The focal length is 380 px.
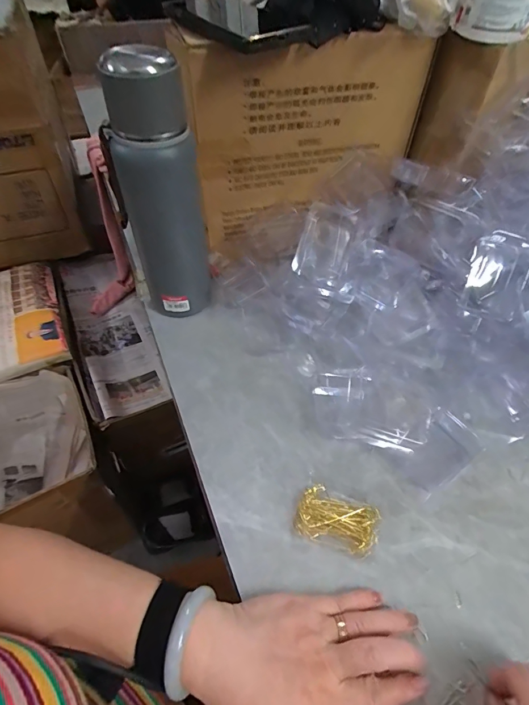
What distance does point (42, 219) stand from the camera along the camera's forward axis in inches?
37.65

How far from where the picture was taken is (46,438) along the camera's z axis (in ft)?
3.309

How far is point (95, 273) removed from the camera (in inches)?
45.95

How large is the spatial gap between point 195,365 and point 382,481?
0.244 metres

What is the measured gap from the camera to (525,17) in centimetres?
37.1

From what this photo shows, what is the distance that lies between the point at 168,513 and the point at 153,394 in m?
0.401

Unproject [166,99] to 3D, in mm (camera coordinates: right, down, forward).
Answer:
(-91, -235, 353)

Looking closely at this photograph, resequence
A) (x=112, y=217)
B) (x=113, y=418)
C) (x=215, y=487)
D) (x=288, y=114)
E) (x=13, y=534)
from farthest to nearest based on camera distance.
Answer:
(x=112, y=217), (x=113, y=418), (x=288, y=114), (x=215, y=487), (x=13, y=534)

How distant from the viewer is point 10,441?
96.0 cm

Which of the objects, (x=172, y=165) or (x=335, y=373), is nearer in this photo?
(x=172, y=165)

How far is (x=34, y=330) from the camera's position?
0.860m

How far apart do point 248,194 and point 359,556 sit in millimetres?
431

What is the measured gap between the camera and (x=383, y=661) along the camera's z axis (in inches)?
10.37

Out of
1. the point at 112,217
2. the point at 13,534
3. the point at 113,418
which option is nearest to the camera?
the point at 13,534

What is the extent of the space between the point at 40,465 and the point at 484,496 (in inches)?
42.16

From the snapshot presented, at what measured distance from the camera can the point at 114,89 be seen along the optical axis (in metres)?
0.319

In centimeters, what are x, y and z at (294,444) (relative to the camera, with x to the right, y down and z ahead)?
(3.2, 9.7, 39.8)

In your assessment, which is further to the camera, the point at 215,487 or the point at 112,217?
the point at 112,217

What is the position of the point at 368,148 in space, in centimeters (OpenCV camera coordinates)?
(13.6, -26.5, 49.4)

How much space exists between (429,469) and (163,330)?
13.77 inches

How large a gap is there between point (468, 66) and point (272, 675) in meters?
0.596

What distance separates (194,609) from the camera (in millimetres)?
279

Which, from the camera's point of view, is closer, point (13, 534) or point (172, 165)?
point (13, 534)
